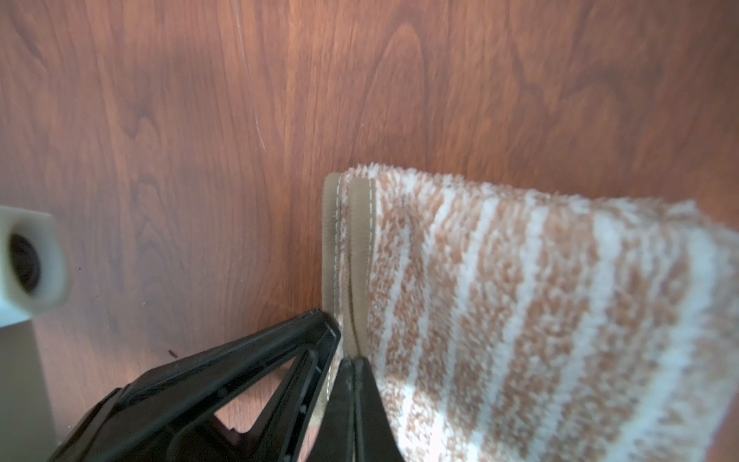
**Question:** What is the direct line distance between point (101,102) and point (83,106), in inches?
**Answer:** 0.6 inches.

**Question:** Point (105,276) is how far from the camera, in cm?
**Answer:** 17.8 centimeters.

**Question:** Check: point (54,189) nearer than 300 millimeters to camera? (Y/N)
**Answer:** Y.

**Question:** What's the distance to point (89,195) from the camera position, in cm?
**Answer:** 16.6 centimeters.

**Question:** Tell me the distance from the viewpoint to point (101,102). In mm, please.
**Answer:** 147 millimeters.

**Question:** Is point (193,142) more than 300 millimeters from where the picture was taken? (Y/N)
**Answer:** N.

